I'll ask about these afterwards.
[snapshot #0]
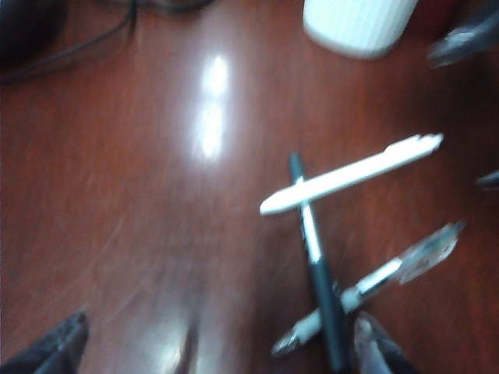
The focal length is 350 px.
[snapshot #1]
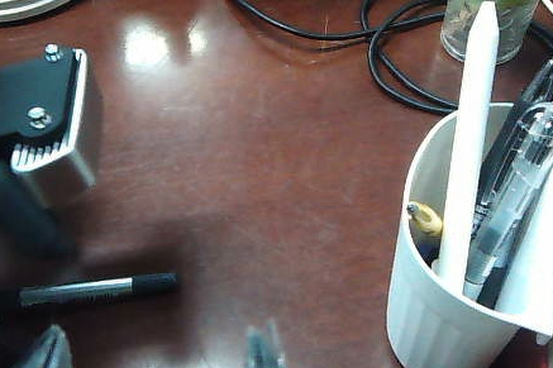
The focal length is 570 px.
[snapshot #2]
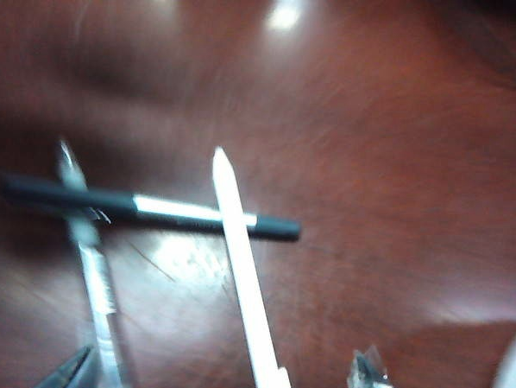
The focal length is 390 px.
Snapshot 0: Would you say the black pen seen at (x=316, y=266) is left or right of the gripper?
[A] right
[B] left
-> [A]
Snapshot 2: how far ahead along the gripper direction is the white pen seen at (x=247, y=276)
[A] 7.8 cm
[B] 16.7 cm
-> [A]
